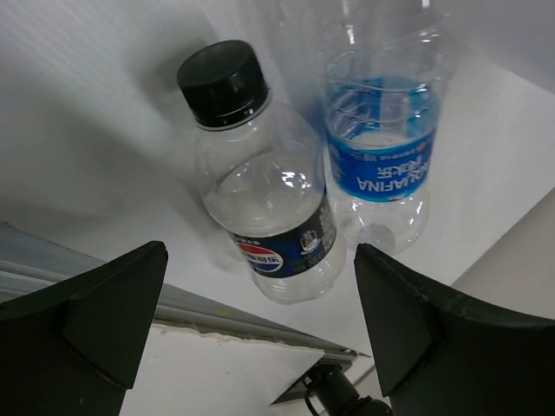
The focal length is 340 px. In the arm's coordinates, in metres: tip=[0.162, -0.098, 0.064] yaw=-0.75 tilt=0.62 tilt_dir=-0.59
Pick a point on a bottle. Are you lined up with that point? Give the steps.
Bottle: pixel (261, 182)
Going straight down, the gripper lands at: (249, 237)
Gap right in the picture ≈ 0.010 m
Gap up in the picture ≈ 0.026 m
Picture right, in the arm's axes = (cos(yaw), sin(yaw)) = (cos(-0.75), sin(-0.75)) = (0.732, -0.682)
Picture up, in the arm's axes = (-sin(yaw), cos(yaw)) = (0.682, 0.732)
Move = gap right · picture right + gap up · picture up = 0.010 · (0.732, -0.682) + 0.026 · (0.682, 0.732) = (0.025, 0.012) m
Target = tip + move = (0.162, -0.098) + (0.025, 0.012) = (0.187, -0.086) m
Distance to move = √(0.025² + 0.012²) = 0.028 m
Lined up (within 0.02 m)? 0.028 ≥ 0.02, so no
